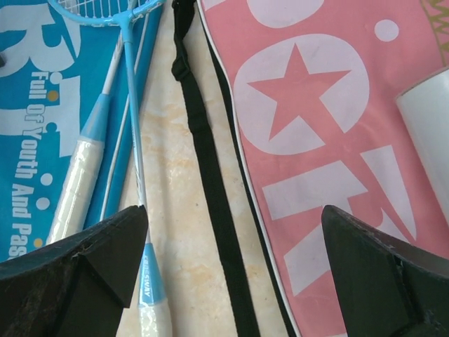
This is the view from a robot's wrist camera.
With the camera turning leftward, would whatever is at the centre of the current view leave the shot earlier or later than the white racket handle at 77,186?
earlier
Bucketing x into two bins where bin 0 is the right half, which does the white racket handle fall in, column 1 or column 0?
column 1
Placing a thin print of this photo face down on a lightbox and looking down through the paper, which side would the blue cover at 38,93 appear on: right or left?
right
